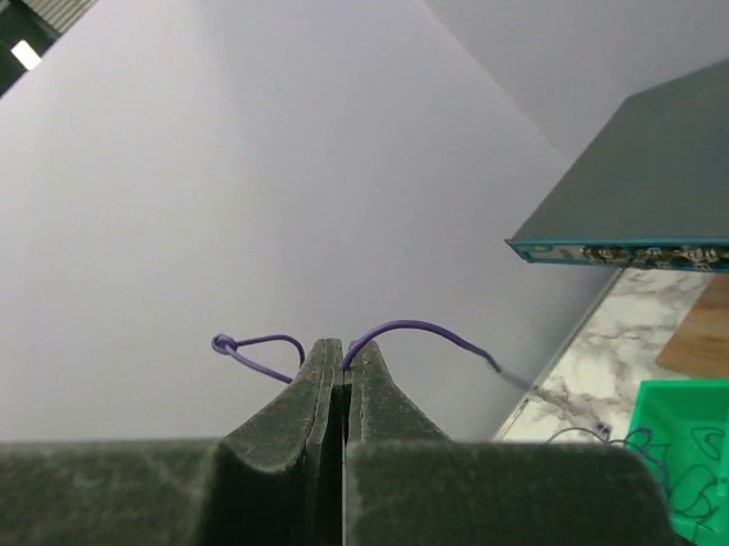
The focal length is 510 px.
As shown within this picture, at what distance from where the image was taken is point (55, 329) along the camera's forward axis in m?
0.72

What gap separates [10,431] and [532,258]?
77.3 centimetres

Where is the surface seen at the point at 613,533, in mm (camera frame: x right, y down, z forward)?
(15, 16, 30)

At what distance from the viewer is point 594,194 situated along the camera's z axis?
607 mm

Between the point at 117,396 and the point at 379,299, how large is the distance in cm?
43.4

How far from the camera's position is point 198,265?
0.77m

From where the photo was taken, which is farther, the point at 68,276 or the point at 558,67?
the point at 558,67

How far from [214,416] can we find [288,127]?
471 mm

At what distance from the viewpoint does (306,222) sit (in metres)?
0.82

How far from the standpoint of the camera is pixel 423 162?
86.7cm

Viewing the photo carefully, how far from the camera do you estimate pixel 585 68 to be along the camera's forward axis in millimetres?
741

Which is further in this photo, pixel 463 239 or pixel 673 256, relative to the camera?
pixel 463 239

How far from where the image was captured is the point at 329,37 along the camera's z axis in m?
0.81

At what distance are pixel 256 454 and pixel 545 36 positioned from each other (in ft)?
2.71

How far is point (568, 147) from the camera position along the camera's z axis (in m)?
0.91

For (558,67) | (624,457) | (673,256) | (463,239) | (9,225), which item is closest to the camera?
(624,457)

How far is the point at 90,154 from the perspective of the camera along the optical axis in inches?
28.31

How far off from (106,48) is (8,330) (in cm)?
42.1

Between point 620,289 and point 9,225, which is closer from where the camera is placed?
point 9,225

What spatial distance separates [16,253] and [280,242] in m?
0.37

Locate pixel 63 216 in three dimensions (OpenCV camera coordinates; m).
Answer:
(-0.425, -0.080, 0.714)

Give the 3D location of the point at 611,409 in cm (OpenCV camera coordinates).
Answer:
(37.5, 20.7, 75.3)

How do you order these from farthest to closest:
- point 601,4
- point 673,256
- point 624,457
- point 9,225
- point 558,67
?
point 558,67, point 9,225, point 601,4, point 673,256, point 624,457
